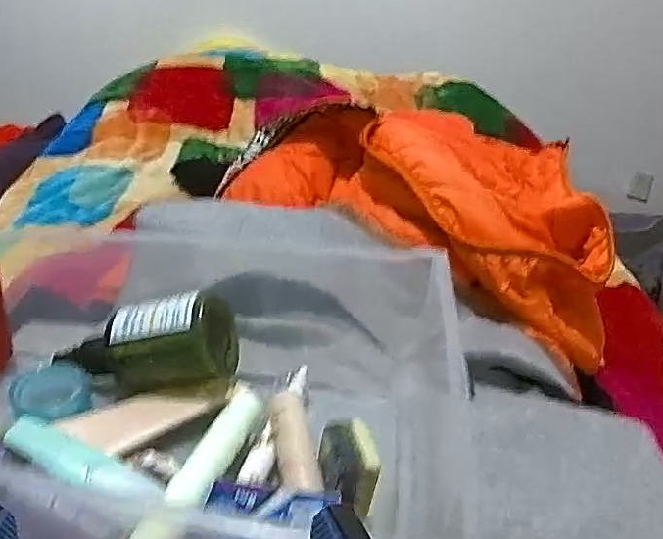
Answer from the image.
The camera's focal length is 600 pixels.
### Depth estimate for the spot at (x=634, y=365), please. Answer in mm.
627

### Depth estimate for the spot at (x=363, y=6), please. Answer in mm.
1608

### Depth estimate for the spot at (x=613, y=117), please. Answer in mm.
1718

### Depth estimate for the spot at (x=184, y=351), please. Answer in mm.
256

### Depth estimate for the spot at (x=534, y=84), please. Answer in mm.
1693

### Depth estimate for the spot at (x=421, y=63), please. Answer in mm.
1687

